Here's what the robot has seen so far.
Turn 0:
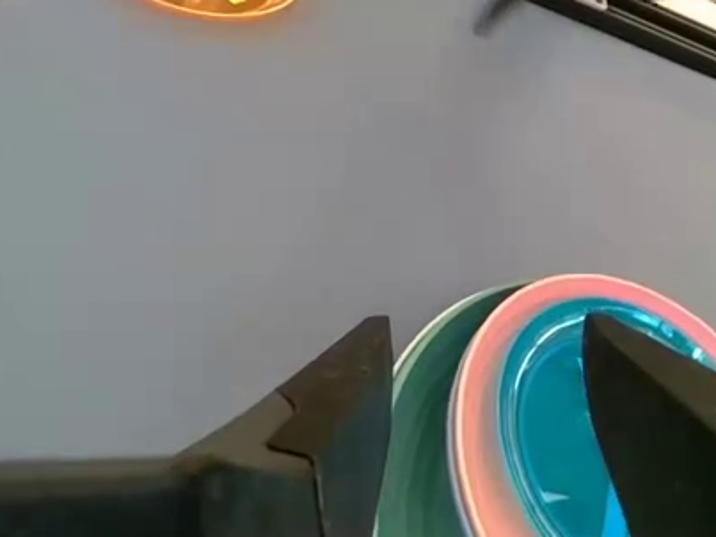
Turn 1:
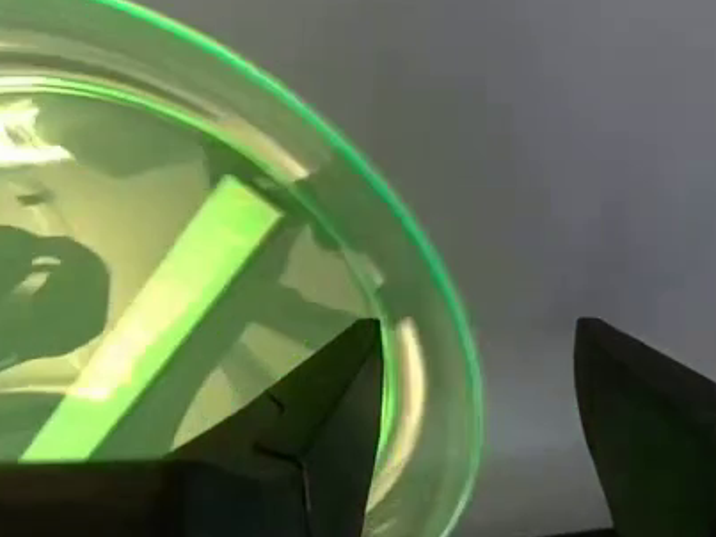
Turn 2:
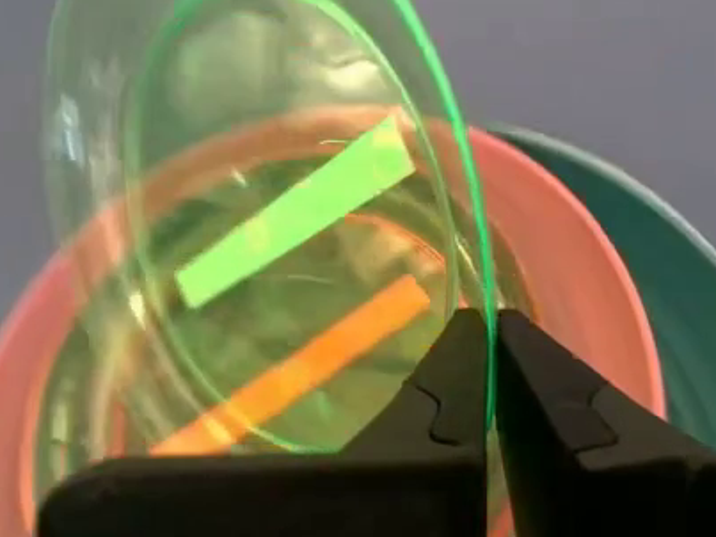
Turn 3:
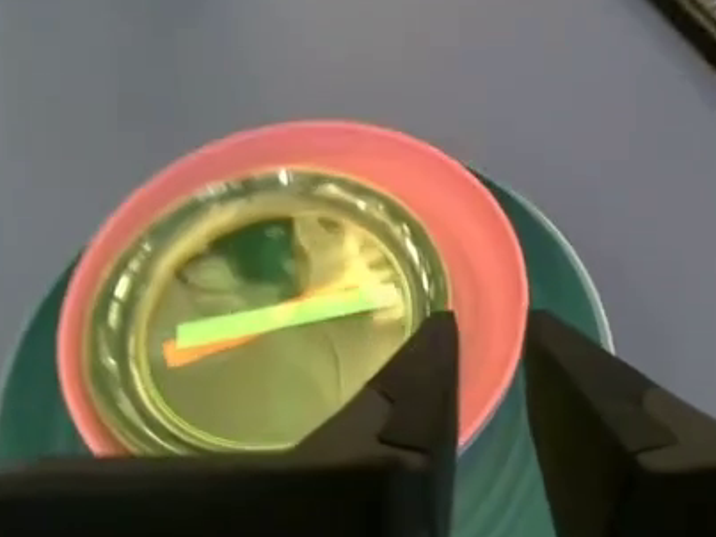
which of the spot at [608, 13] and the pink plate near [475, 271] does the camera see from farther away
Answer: spot at [608, 13]
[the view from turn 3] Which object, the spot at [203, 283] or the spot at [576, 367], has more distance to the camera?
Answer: spot at [203, 283]
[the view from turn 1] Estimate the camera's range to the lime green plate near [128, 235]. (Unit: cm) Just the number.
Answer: 12.1
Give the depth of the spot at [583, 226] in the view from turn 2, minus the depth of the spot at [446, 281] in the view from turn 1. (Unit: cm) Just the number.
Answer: 4.6
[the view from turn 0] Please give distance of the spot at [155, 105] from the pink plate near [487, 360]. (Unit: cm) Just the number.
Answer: 24.9
